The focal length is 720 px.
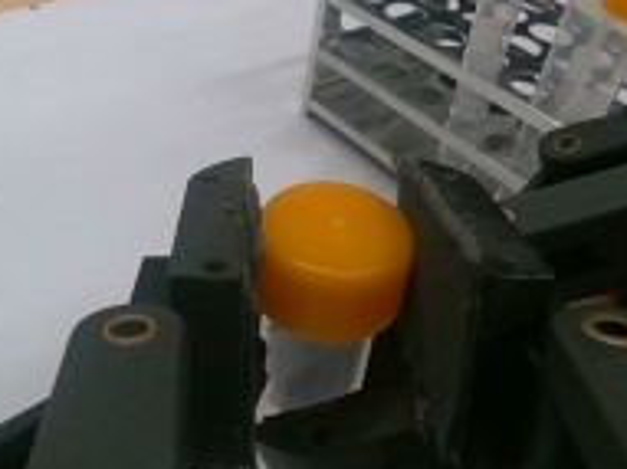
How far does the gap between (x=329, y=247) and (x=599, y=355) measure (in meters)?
0.034

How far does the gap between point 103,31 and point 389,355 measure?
1.162 ft

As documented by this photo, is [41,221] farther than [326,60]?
No

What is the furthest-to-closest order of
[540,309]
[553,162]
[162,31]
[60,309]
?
1. [162,31]
2. [60,309]
3. [553,162]
4. [540,309]

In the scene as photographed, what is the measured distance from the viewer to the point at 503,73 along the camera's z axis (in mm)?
298

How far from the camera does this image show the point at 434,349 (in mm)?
87

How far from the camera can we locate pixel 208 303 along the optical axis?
0.075m

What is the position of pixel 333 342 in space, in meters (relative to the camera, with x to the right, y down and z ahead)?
(0.002, 0.014, 0.095)

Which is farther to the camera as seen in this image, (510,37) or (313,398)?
(510,37)

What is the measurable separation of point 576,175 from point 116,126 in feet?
0.865

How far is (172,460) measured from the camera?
5.4cm

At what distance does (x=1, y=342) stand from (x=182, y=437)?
8.32 inches

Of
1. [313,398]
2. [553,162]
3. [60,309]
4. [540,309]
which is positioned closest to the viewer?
[540,309]

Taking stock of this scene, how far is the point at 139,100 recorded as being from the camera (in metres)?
0.370

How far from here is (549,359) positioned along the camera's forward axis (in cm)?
7.3

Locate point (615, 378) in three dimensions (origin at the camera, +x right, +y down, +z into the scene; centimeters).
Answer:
(2.6, 1.3, 6.6)

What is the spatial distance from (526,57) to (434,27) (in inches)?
1.64

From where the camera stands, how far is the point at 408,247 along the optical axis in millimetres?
96

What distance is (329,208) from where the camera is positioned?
9.6 cm

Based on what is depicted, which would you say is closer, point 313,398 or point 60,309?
point 313,398

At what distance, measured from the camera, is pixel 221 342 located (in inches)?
3.03

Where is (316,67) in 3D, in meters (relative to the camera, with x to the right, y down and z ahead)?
(0.001, -0.085, 0.361)
